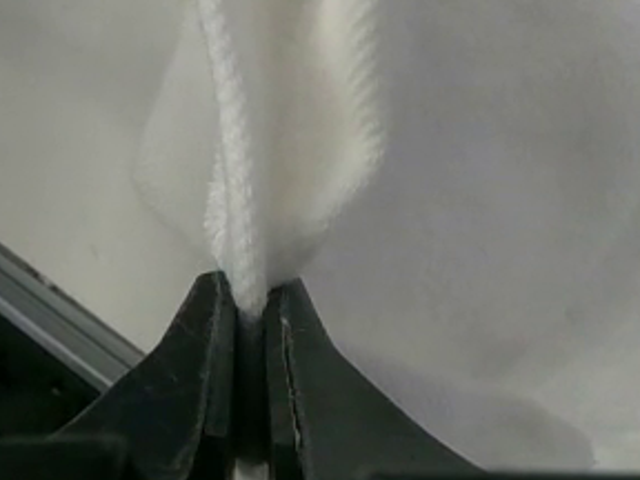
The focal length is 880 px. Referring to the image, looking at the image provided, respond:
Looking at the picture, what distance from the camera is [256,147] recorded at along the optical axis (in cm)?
12.1

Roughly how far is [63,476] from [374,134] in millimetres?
100

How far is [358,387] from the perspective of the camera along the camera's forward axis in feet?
0.313

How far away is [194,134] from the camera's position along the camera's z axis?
45.2cm

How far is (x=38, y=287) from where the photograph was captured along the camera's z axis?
0.533m

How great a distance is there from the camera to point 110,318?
507mm

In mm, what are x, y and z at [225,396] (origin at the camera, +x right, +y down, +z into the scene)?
(-10, 17, 96)

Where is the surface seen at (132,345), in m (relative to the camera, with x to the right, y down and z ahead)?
(-0.109, 0.061, 0.506)

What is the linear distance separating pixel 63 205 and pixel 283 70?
16.14 inches

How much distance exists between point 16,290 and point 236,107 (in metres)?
0.460

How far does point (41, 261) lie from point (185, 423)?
0.469m

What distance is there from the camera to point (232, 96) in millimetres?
118

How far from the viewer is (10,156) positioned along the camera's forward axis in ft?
1.714

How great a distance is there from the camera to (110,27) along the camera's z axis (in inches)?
18.51

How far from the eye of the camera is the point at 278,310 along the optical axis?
0.123 metres

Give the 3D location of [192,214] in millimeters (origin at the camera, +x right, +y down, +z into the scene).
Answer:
(-68, -14, 460)
